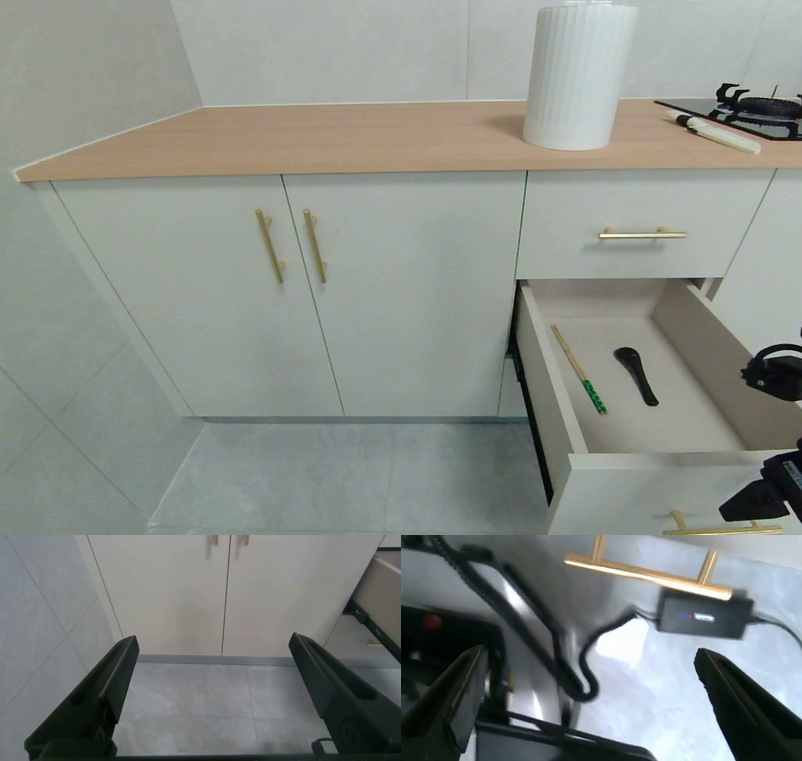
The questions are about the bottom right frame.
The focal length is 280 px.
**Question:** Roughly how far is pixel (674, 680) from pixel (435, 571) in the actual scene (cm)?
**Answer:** 67.0 centimeters

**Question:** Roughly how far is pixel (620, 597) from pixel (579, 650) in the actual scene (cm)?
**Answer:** 19.2 centimeters

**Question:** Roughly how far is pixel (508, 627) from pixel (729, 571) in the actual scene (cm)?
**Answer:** 54.0 centimeters

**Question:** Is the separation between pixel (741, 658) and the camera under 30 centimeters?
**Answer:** nope

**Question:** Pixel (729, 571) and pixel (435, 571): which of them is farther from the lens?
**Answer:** pixel (729, 571)

